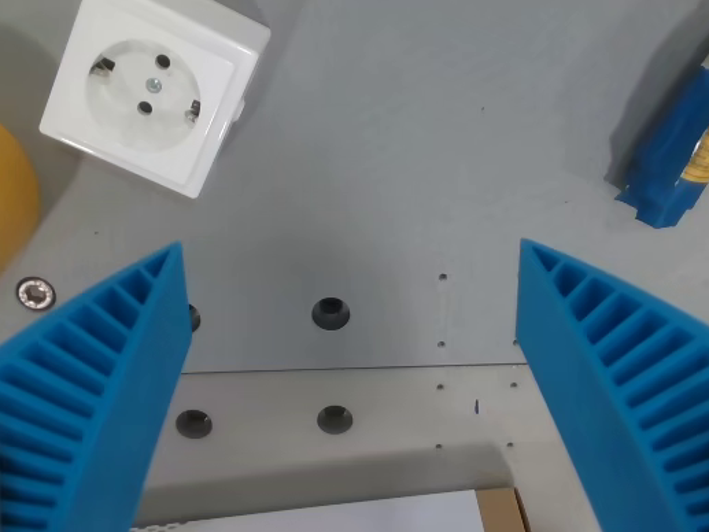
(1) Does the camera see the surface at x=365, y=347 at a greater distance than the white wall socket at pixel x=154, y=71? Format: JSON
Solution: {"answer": true}
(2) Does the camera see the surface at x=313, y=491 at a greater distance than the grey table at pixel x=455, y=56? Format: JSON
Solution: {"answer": true}
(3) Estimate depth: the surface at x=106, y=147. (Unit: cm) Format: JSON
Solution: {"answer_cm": 30.2}
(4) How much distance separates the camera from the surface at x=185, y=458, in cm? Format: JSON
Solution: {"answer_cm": 42.6}
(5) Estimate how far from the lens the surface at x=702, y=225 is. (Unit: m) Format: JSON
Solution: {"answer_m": 0.374}
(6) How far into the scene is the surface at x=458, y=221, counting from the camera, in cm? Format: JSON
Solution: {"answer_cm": 37.1}
